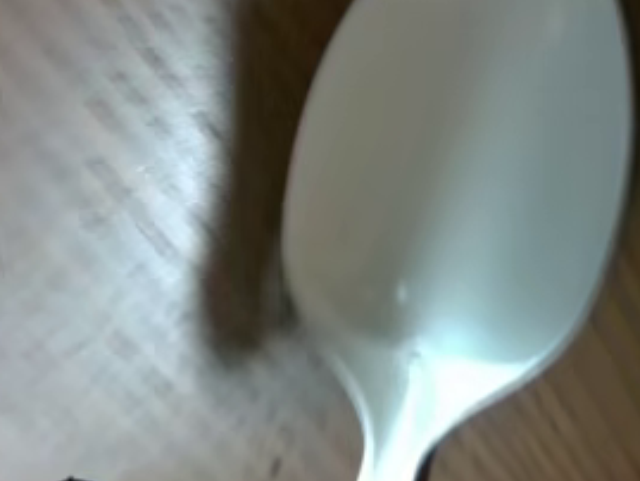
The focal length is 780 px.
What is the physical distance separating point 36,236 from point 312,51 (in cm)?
4.5

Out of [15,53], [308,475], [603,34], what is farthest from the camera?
[308,475]

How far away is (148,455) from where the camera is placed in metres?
0.121

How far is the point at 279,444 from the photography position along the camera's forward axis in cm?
11.4

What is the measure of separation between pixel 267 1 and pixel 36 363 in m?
0.064

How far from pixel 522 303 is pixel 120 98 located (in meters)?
0.051

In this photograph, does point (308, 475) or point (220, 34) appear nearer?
point (220, 34)

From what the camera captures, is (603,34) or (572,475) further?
(572,475)

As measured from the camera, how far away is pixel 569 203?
0.081 meters

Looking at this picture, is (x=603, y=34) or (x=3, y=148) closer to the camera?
(x=603, y=34)

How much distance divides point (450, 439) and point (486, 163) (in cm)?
4.3

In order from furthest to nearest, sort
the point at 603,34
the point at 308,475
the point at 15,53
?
the point at 308,475, the point at 15,53, the point at 603,34

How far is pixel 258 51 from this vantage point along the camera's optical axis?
0.084m

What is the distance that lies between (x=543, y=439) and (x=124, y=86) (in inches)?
2.68

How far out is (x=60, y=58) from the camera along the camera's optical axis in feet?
0.299

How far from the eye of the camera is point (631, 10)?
71 millimetres

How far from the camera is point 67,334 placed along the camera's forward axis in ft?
0.368

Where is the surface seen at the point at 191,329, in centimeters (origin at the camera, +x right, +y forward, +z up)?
(-1.6, 10.6, -1.2)

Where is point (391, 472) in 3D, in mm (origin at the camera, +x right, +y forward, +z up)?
(10, 111, -33)

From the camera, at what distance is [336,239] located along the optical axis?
0.305 feet

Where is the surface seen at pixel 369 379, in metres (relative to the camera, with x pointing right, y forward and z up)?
(0.007, 0.102, -0.018)

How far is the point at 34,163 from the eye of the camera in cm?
9.9
